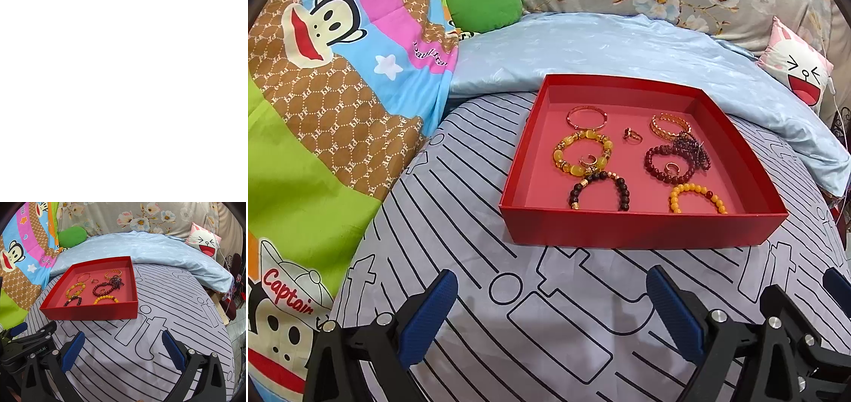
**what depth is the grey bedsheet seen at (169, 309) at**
about 20.3 centimetres

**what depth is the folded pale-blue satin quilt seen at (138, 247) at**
about 46.1 centimetres

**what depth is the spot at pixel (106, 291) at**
about 26.1 centimetres

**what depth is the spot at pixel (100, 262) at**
about 32.9 centimetres

